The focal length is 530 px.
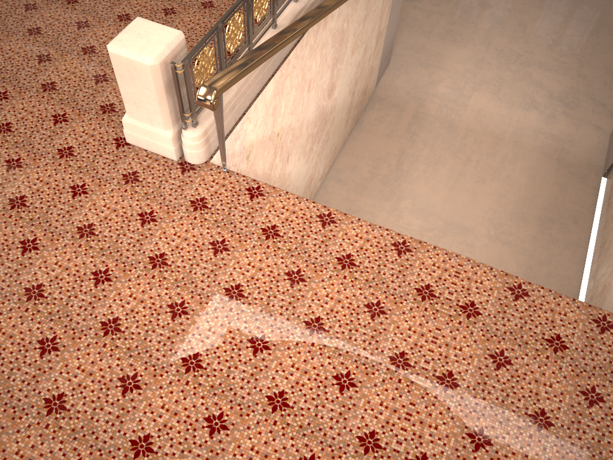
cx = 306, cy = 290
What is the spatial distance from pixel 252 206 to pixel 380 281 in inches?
42.0

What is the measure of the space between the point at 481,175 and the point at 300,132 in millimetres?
3571

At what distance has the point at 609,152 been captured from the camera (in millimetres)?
8425

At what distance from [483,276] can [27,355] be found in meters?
2.93

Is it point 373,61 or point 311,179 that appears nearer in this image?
point 311,179

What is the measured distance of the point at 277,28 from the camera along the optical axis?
176 inches

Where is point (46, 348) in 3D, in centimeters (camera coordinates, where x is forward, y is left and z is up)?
(315, 155, -34)

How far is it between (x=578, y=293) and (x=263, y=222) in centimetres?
527

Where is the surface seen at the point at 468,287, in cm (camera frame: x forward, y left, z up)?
(353, -108, 2)

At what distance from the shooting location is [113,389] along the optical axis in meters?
3.04

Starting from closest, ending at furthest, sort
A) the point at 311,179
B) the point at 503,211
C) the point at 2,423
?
the point at 2,423, the point at 311,179, the point at 503,211

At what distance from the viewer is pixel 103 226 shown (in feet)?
11.9

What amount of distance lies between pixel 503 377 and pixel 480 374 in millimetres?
139

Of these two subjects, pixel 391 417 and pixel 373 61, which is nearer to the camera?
pixel 391 417

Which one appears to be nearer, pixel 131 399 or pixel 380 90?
pixel 131 399

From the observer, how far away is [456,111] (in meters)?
8.88

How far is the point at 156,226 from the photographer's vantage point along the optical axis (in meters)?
3.65

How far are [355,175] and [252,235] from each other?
15.5 ft

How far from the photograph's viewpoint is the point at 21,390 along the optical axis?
9.88 feet

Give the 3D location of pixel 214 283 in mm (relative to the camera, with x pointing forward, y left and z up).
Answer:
(3438, 599, 45)

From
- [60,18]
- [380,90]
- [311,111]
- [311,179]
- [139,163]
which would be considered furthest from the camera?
[380,90]

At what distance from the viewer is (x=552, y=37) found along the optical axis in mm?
10101

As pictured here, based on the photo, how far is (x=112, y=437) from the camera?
2902 millimetres
